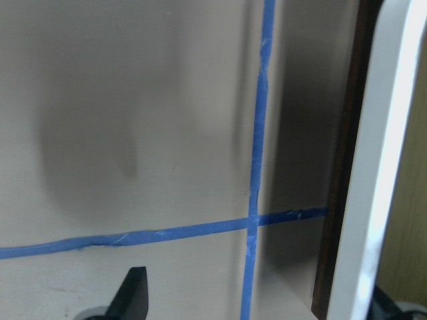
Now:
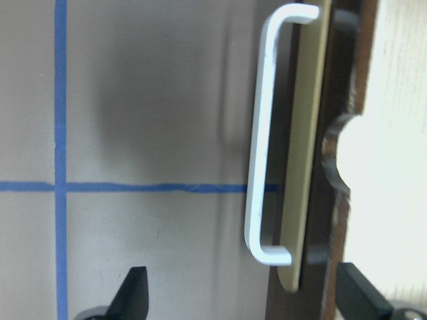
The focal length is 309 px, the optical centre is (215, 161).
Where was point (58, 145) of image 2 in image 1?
out of view
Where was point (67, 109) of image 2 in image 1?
out of view
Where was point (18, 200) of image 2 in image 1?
out of view
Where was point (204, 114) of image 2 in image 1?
[130, 127]
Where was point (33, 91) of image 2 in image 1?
out of view
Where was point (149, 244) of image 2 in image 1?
out of view
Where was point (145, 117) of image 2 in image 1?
[27, 137]
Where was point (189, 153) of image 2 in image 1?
[108, 187]
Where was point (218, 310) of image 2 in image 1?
out of view
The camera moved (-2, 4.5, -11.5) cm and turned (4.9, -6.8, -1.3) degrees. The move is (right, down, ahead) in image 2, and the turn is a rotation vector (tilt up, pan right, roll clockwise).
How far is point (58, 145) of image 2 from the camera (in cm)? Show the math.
Match in image 1: out of view, so can't triangulate
Depth ≈ 29.9 cm
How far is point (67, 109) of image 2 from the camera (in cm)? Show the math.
Match in image 1: out of view, so can't triangulate
Depth ≈ 29.7 cm
